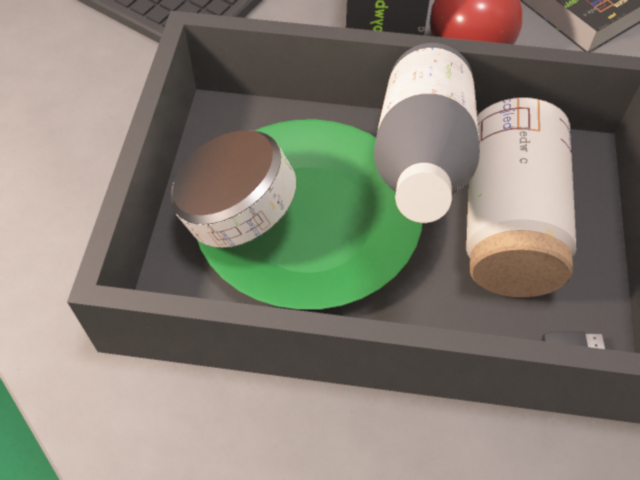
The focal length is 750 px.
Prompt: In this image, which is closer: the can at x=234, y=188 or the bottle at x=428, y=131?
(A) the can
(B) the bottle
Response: (B) the bottle

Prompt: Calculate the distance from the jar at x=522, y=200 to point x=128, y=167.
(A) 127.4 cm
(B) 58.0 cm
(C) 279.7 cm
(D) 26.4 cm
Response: (D) 26.4 cm

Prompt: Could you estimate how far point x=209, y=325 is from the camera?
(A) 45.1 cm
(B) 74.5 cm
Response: (A) 45.1 cm

